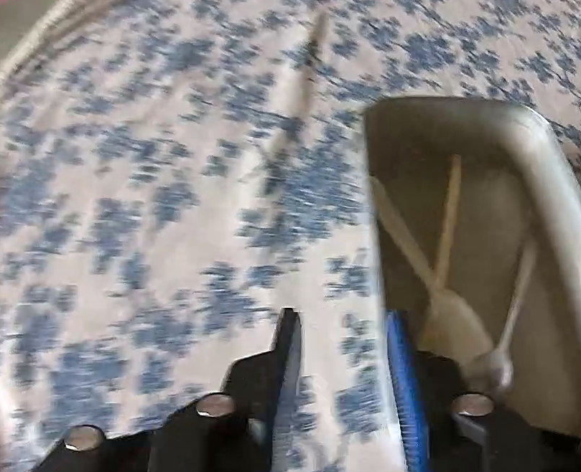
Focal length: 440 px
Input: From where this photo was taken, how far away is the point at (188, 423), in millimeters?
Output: 79 millimeters or so.
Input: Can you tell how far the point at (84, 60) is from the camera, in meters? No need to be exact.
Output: The camera is 0.41 meters from the point at (84, 60).
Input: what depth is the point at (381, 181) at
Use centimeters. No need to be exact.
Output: 28 centimeters.
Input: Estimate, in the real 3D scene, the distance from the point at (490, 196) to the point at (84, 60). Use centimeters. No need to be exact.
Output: Just about 41 centimeters.
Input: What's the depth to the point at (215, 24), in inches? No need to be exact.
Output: 17 inches from the camera.
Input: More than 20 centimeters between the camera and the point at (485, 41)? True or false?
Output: True
